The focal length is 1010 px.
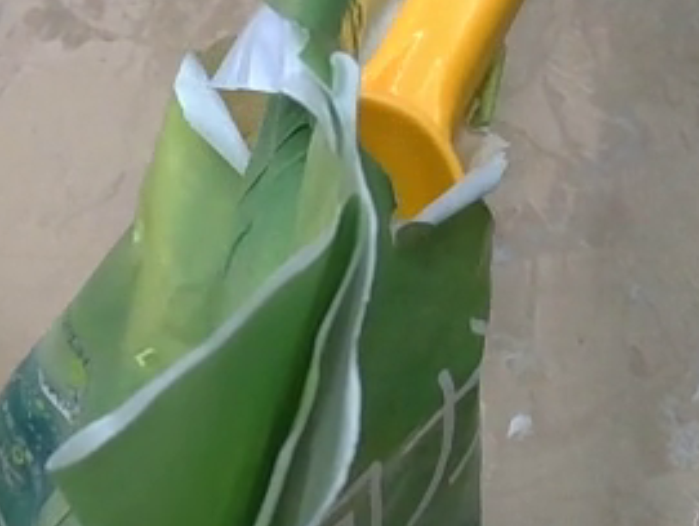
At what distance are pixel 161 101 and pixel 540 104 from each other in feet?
0.62

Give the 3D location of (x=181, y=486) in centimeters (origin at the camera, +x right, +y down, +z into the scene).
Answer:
(-1.3, 1.7, 7.7)

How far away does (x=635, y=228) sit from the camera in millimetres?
412

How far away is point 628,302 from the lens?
0.39m

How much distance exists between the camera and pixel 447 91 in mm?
221

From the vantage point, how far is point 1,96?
0.55 m

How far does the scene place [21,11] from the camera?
0.59 m

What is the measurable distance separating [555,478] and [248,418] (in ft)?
0.97

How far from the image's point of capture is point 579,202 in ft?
1.39

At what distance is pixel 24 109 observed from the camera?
54.0cm

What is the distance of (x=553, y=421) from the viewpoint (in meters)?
0.37

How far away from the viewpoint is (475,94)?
231 millimetres

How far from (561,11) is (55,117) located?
0.26m

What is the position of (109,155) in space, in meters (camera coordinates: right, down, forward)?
(-0.122, -0.054, 0.504)

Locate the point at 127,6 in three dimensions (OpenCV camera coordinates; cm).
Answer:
(-12.6, -14.4, 56.9)
